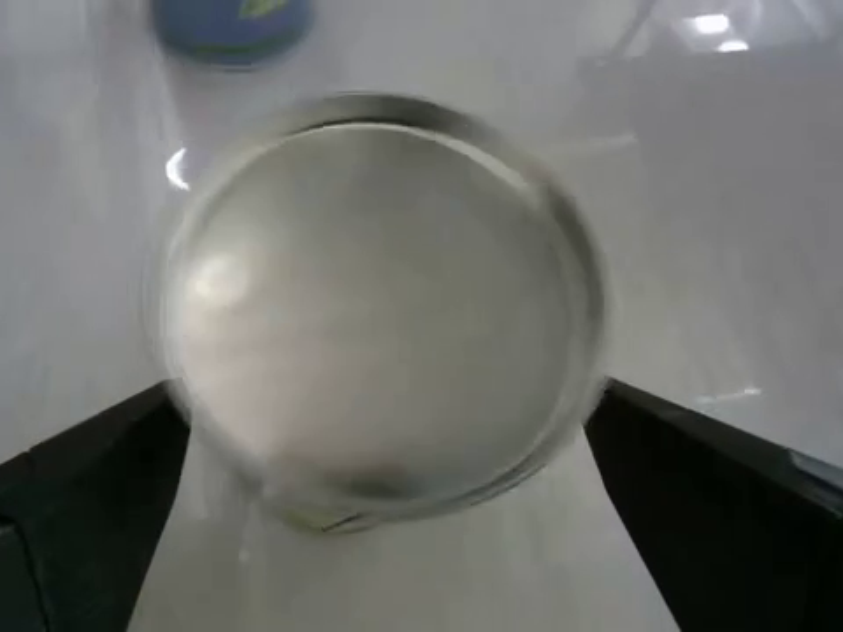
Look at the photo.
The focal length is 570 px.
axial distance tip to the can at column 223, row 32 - 0.13 metres.
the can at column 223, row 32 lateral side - Left.
